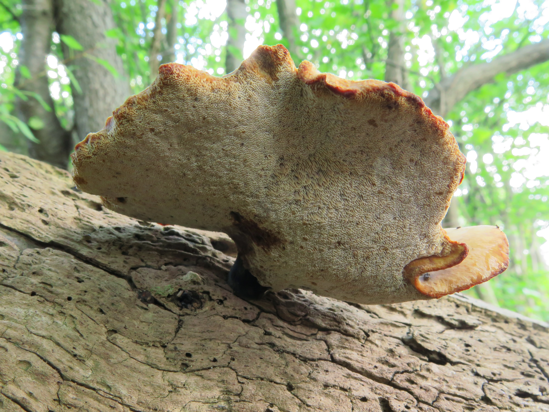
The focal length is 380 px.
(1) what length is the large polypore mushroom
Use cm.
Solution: 12.3
